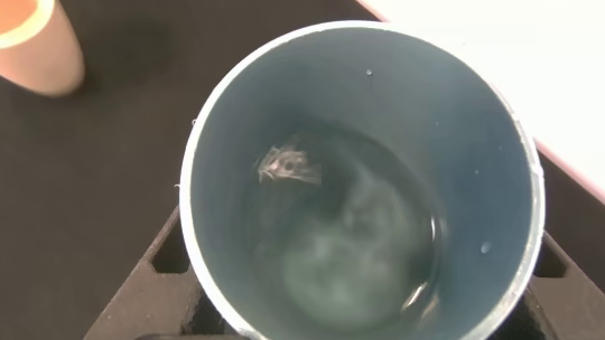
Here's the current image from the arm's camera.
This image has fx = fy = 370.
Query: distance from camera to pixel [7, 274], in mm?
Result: I'd estimate 310 mm.
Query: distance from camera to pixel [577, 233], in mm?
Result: I'd estimate 433 mm.
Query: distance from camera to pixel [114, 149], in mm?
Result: I'd estimate 349 mm.
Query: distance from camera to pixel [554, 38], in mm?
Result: I'd estimate 356 mm.
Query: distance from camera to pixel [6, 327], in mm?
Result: I'd estimate 301 mm.
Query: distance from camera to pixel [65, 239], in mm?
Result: I'd estimate 323 mm.
